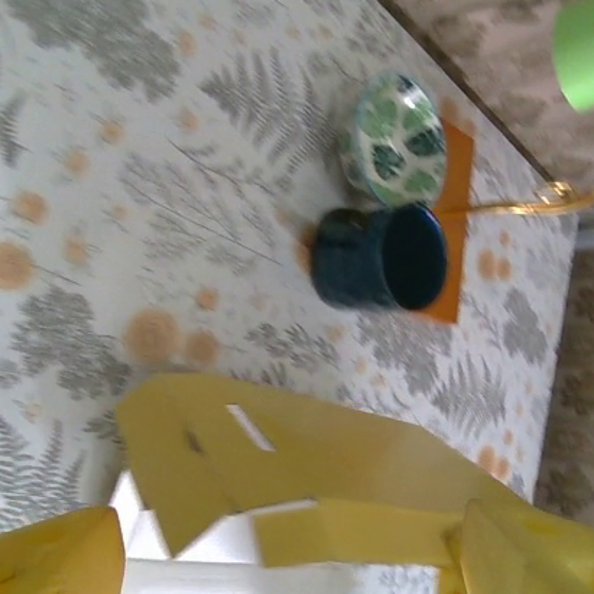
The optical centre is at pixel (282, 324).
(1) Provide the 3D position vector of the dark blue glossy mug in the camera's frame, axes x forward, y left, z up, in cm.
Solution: (42.7, -7.3, 4.9)
